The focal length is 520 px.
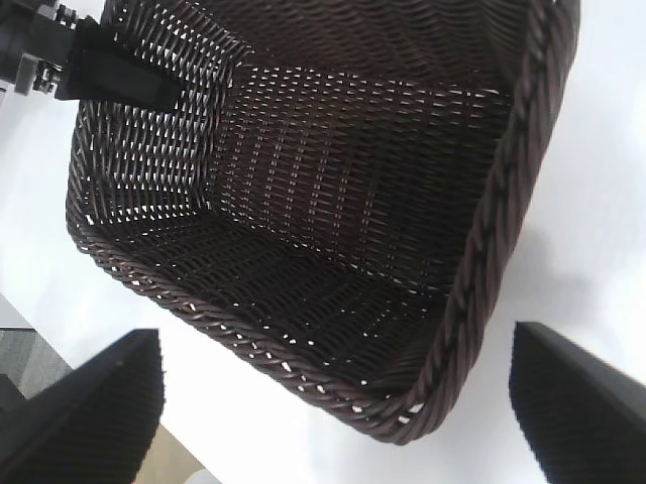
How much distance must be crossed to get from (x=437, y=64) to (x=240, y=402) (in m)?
0.250

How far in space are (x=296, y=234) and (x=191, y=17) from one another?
0.167 m

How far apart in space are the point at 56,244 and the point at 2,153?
0.560ft

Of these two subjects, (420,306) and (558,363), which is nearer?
(558,363)

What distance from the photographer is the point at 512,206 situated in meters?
0.168

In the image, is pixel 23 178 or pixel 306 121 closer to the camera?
pixel 306 121

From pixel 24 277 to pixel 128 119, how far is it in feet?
0.850

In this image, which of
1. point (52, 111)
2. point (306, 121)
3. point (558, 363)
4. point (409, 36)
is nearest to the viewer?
point (558, 363)

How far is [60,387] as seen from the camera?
9.1cm

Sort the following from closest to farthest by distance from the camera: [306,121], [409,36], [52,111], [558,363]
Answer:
[558,363], [409,36], [306,121], [52,111]

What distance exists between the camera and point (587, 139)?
10.82 inches

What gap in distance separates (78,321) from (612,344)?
1.375 feet

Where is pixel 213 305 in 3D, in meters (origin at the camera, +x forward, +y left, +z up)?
(0.262, 0.057, -0.038)

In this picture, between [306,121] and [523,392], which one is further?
[306,121]

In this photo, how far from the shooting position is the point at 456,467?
271mm

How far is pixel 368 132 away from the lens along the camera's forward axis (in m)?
0.339

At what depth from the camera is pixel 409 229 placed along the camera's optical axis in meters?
0.310

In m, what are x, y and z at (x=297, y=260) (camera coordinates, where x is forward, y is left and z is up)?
(0.339, 0.019, -0.020)

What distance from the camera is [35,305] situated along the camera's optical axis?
1.652ft

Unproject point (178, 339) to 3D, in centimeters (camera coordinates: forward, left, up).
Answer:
(39.6, 11.3, -8.3)

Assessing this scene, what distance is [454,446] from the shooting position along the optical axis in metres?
0.274

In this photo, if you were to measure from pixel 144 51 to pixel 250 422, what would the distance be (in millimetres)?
262

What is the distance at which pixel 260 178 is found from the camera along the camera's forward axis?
1.241ft
